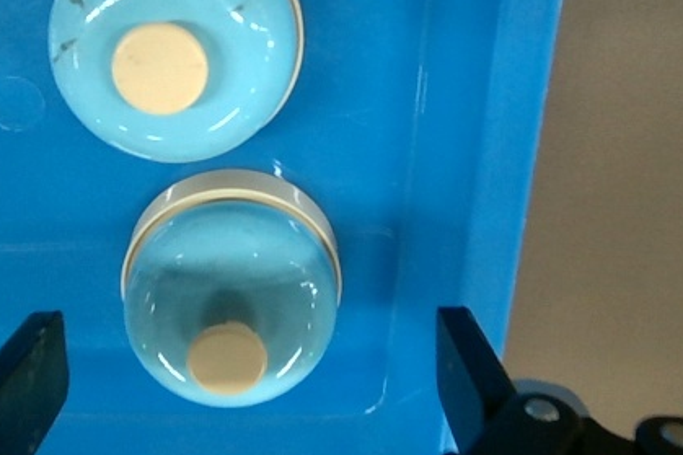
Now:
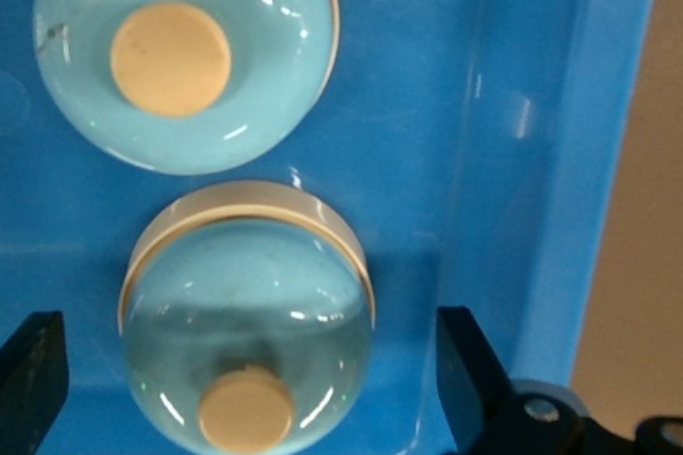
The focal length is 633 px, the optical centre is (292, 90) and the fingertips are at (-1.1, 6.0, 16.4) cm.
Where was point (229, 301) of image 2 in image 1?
[212, 269]
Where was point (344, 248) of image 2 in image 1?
[315, 227]
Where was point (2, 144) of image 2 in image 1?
[22, 138]
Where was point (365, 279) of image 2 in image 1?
[332, 253]
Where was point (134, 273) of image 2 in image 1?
[134, 247]
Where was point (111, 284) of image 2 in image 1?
[116, 258]
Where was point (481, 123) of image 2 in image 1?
[429, 118]
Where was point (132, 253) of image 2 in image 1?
[134, 230]
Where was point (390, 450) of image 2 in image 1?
[361, 406]
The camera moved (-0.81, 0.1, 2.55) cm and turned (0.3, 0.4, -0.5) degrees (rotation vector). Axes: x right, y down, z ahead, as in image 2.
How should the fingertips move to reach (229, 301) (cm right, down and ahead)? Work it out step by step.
Match in image 1: (212, 269)
Lens distortion: small
Without the rotation = (212, 269) rotated by (-0.3, -0.4, 0.5) degrees = (206, 272)
Parallax in y = 272 − 301 = -29 px
Pixels from centre = 272 − 90 = 182 px
Depth = (focal length × move down − pixels from centre × move ahead) ÷ parallax = (633 × 0.1 − 182 × 2.55) ÷ (-29) = (63.3 − 464.1) ÷ (-29) = -400.8 ÷ (-29) = 13.8 cm
Right of the camera = (x − centre x) × depth ÷ focal length = (229 − 292) × 13.8 ÷ 633 = -1.4 cm
Down from the camera = (y − centre y) × depth ÷ focal length = (301 − 90) × 13.8 ÷ 633 = 4.6 cm
From the fingertips = (right, down, depth) − fingertips = (-1.4, 4.6, 13.8) − (-1.1, 6.0, 16.4) = (-0.3, -1.4, -2.6) cm
If I closed now, would that point be between the fingertips? maybe
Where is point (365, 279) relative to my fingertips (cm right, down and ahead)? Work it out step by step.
Match in image 1: (332, 253)
Lens distortion: small
Without the rotation = (332, 253) rotated by (-0.3, -0.4, 0.5) degrees = (326, 257)
Parallax in x = 326 − 365 = -39 px
Pixels from centre = 326 − 292 = 34 px
Depth = (focal length × move right − pixels from centre × move ahead) ÷ parallax = (633 × (-0.81) − 34 × 2.55) ÷ (-39) = (-512.73 − 86.7) ÷ (-39) = -599.43 ÷ (-39) = 15.4 cm
Right of the camera = (x − centre x) × depth ÷ focal length = (365 − 292) × 15.4 ÷ 633 = 1.8 cm
Down from the camera = (y − centre y) × depth ÷ focal length = (279 − 90) × 15.4 ÷ 633 = 4.6 cm
From the fingertips = (right, down, depth) − fingertips = (1.8, 4.6, 15.4) − (-1.1, 6.0, 16.4) = (2.9, -1.4, -1.0) cm
If I closed now, would that point be between the fingertips? maybe
